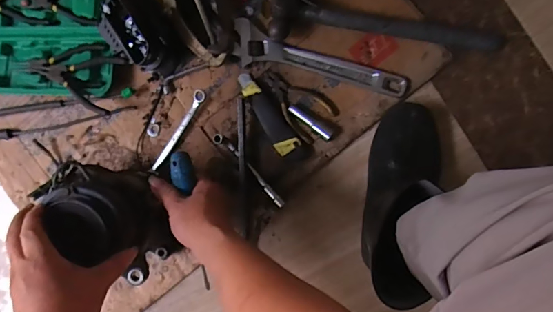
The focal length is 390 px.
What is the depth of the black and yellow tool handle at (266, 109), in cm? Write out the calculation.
Edge pixels: (245, 73), (291, 152)
True span across the view ≈ 14.2 cm
Span in pixels = sqrt((291 - 245)^2 + (152 - 73)^2) = 91 px
Distance from the camera = focal length * true span / span in pixels = 390 * 14.2 / 91 = 60.9 cm
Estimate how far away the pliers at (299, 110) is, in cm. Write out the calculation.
Edge pixels: (265, 74), (338, 132)
True span across the view ≈ 14.2 cm
Span in pixels = sqrt((338 - 265)^2 + (132 - 74)^2) = 93 px
Distance from the camera = focal length * true span / span in pixels = 390 * 14.2 / 93 = 59.5 cm
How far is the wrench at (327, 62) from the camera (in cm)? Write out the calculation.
Edge pixels: (234, 28), (406, 92)
True span across the view ≈ 27.8 cm
Span in pixels = sqrt((406 - 234)^2 + (92 - 28)^2) = 184 px
Distance from the camera = focal length * true span / span in pixels = 390 * 27.8 / 184 = 58.9 cm
